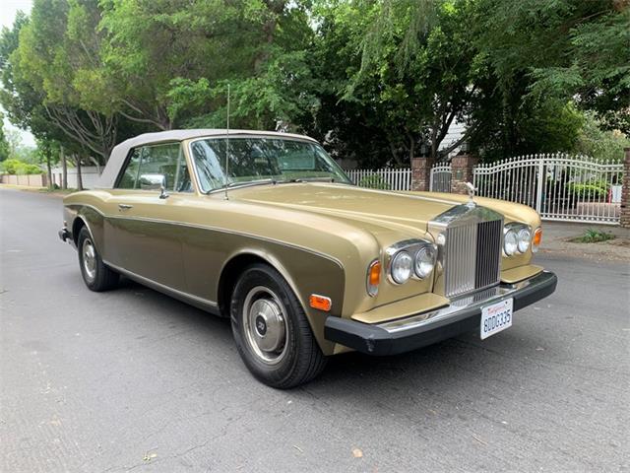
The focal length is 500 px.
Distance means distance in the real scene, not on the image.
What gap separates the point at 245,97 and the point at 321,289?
1138 centimetres

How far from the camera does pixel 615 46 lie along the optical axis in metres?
8.54

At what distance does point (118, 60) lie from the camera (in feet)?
53.7

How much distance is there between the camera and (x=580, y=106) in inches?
549

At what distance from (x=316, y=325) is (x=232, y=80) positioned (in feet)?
43.6

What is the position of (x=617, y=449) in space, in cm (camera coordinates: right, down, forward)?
(153, 108, 253)

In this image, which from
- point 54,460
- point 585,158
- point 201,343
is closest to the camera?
point 54,460

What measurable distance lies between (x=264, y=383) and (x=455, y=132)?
2008 cm

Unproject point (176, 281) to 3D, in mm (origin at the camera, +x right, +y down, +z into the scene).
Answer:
(-1142, 370, 4113)

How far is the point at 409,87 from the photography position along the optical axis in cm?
1580

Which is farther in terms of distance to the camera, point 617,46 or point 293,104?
point 293,104

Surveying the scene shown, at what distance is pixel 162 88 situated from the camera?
16828mm

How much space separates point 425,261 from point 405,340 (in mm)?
552

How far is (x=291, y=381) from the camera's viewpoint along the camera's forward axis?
124 inches

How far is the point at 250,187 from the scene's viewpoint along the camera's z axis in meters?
4.11

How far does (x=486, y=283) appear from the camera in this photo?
3408mm

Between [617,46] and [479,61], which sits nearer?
[617,46]

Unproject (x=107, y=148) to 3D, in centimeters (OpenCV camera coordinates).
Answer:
(-1246, -530, 2994)

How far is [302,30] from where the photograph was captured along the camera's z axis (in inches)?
640

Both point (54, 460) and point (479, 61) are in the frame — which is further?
point (479, 61)

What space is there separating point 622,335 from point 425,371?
1967mm

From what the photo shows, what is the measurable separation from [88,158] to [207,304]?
1463 inches

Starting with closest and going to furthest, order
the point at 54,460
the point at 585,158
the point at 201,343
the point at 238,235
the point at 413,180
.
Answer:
1. the point at 54,460
2. the point at 238,235
3. the point at 201,343
4. the point at 585,158
5. the point at 413,180
